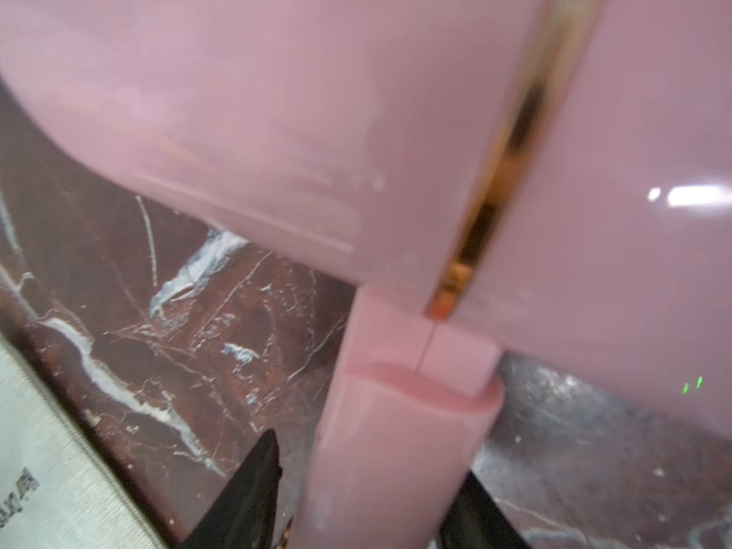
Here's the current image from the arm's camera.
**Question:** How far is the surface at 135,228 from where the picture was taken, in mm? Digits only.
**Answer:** 119

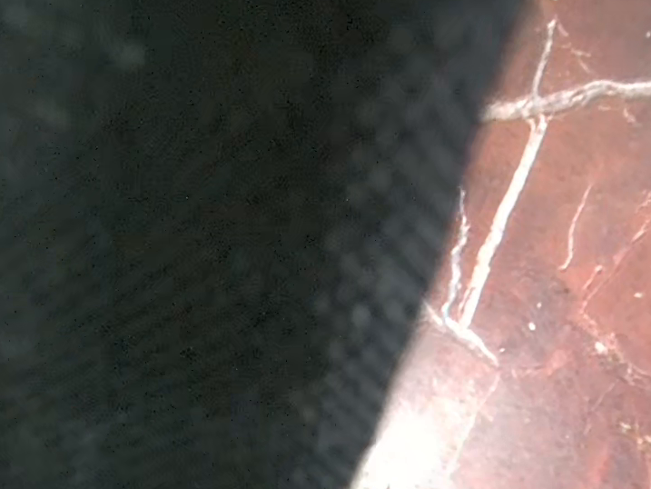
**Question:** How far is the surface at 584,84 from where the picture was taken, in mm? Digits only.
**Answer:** 166

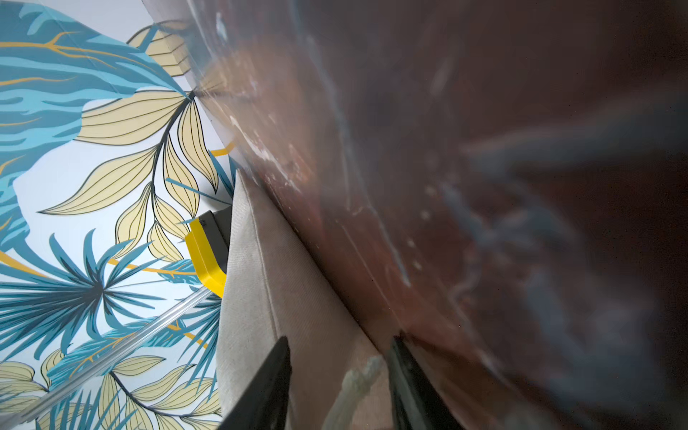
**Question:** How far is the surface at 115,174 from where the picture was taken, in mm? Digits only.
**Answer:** 474

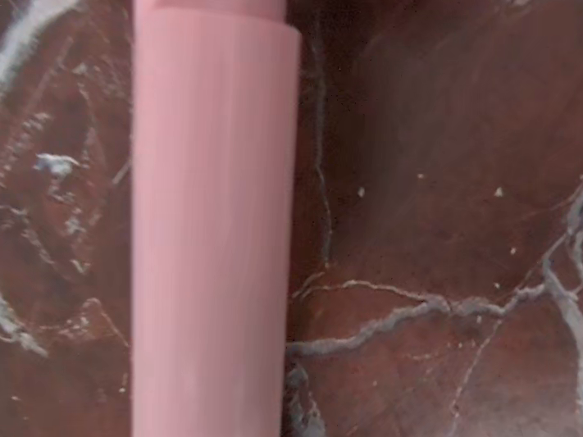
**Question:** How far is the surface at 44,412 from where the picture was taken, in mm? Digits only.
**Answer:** 200

